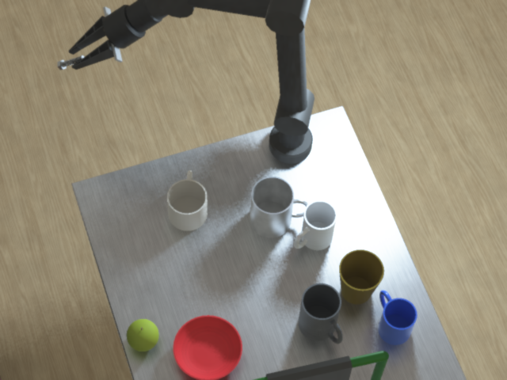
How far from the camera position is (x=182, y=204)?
2.534 meters

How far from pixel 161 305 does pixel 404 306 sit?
497 mm

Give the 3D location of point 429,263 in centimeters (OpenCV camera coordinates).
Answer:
(49.1, 20.4, 328.4)

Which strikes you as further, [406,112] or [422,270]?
[406,112]

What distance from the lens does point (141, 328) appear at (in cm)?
232.9

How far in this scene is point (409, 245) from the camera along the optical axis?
3310mm

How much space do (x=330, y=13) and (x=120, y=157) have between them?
2.696 feet

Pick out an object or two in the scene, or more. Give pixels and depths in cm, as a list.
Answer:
- cup [360,275]: 246.0 cm

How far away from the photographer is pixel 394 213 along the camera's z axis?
132.14 inches

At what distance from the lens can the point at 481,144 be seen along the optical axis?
11.397ft

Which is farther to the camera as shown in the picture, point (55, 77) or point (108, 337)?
point (55, 77)

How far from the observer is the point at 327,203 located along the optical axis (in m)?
2.441

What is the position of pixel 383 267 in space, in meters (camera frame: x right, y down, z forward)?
(0.262, 0.157, 2.368)

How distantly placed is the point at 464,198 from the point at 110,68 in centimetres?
112.6

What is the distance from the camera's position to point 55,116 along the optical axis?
347.9cm

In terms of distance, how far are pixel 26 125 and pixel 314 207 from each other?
1.299m

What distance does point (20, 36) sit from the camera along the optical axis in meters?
3.612

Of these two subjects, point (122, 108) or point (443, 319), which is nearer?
point (443, 319)
